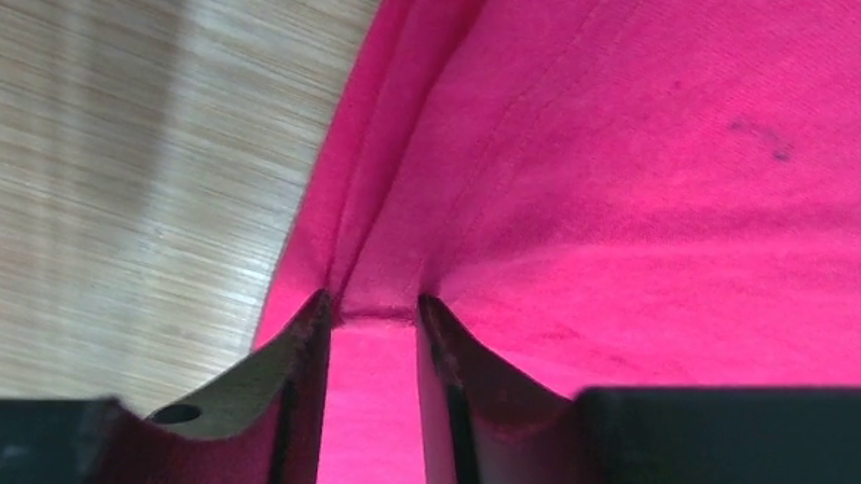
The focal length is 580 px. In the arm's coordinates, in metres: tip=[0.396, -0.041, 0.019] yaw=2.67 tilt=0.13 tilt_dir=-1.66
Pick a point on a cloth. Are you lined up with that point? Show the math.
Cloth: at (592, 143)
Spot straight below the gripper: (377, 297)
Error right in the image: about 0.043 m
Error up in the image: about 0.051 m
Image right, in the arm's axes = (cos(yaw), sin(yaw)) = (cos(2.67), sin(2.67)) = (-0.891, 0.454)
Image up, in the arm's axes = (-sin(yaw), cos(yaw)) = (-0.454, -0.891)
Move = error right * image right + error up * image up = 0.043 * (-0.891, 0.454) + 0.051 * (-0.454, -0.891) = (-0.061, -0.026) m
Goal = tip + move = (0.396, -0.041) + (-0.061, -0.026) = (0.335, -0.067) m
Length of the move = sqrt((-0.061)^2 + (-0.026)^2) = 0.066 m
Lined up (within 0.02 m)? 0.066 >= 0.02, so no
